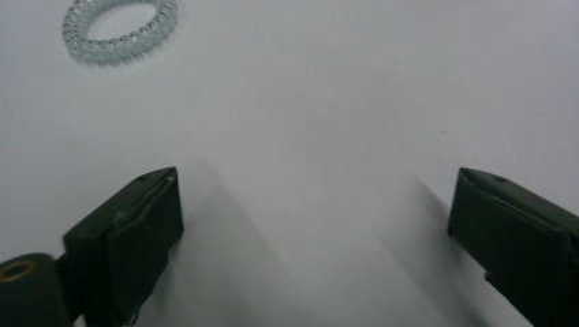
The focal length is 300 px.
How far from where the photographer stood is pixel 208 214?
0.103 metres

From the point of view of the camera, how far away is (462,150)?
113 millimetres

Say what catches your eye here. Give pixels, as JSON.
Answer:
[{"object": "ring", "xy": [120, 32]}]

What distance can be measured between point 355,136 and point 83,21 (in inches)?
5.55

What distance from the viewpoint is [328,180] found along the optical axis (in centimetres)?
10.8

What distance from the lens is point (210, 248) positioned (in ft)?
0.321

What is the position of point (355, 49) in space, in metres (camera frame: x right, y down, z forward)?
(0.031, -0.052, 0.137)

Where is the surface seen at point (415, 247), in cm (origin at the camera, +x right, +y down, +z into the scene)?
(4.2, 2.8, 9.8)

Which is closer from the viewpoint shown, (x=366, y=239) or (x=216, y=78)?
(x=366, y=239)

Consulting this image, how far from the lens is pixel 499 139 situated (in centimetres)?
11.5

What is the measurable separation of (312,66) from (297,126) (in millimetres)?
33

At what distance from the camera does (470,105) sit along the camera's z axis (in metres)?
0.122

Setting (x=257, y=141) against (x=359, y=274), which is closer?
(x=359, y=274)

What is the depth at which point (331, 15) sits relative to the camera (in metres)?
0.147

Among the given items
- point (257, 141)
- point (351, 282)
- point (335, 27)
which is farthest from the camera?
point (335, 27)

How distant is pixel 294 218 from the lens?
102mm

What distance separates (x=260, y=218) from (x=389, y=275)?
0.151 feet

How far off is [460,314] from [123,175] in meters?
0.122
